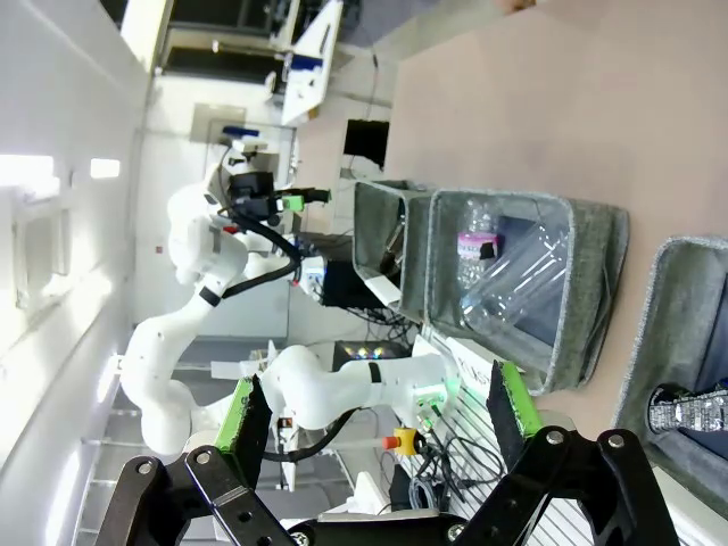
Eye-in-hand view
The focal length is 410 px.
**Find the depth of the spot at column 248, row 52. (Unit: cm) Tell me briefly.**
438.7 cm or so.

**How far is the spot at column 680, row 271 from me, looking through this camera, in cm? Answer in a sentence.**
Its depth is about 29.1 cm.

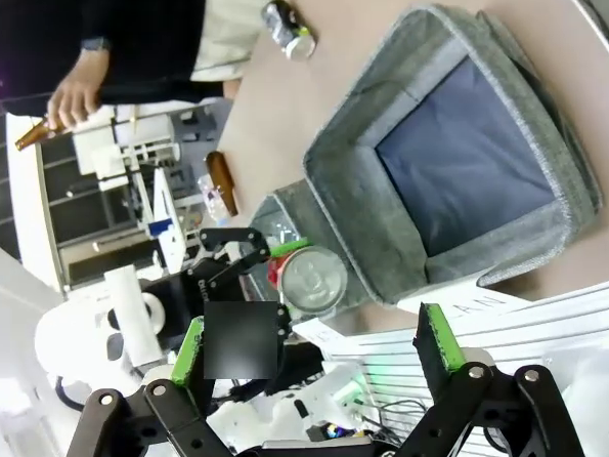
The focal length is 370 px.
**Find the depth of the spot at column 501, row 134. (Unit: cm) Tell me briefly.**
32.2 cm or so.

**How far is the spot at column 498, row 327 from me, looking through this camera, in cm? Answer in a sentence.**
Its depth is about 54.5 cm.

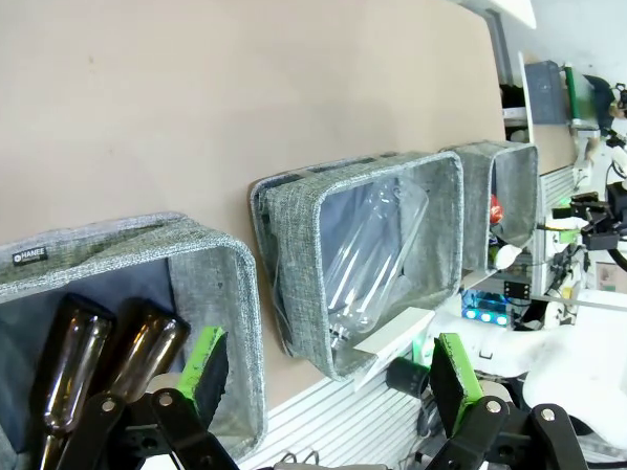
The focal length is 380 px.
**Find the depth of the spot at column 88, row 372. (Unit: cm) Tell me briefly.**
27.6 cm or so.

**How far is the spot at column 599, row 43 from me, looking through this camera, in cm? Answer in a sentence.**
Its depth is about 219.8 cm.

